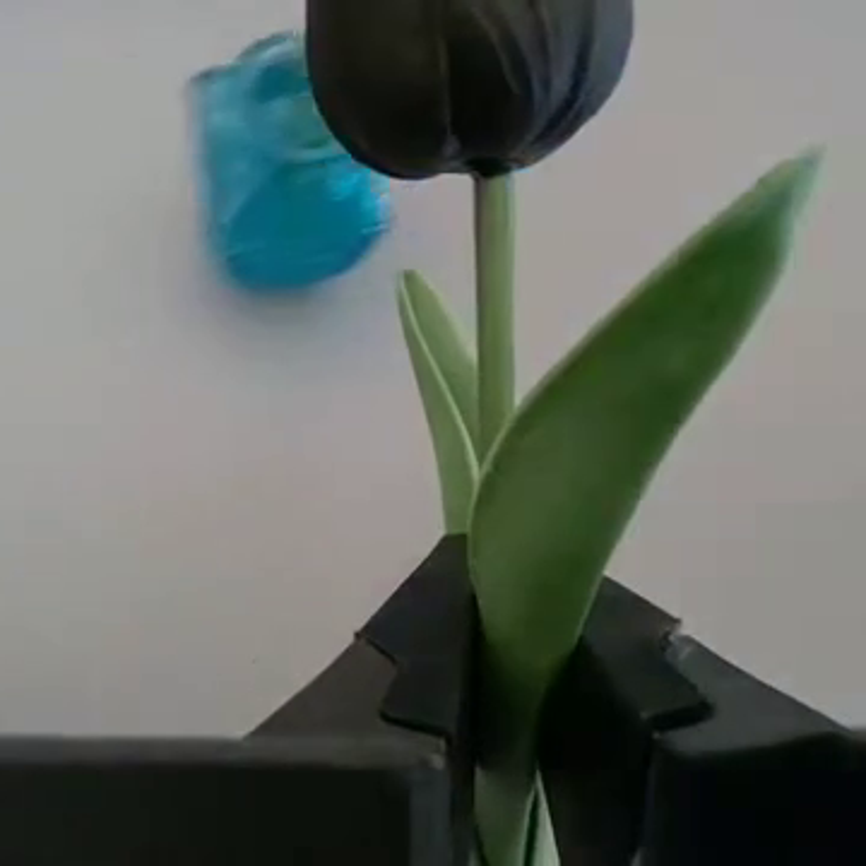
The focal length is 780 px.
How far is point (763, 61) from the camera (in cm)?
45.1
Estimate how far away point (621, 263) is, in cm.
41.3
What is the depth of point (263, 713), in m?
0.335
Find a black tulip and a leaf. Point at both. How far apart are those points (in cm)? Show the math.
Black tulip: pixel (470, 85), depth ~ 8.0 cm
Leaf: pixel (602, 458), depth ~ 7.4 cm
Offset in the image plane ~ 4.0 cm
Depth offset = 8.0 - 7.4 = 0.6 cm
Total distance = sqrt(offset in the image plane**2 + depth offset**2) = sqrt(4.0**2 + 0.6**2) = 4.0 cm
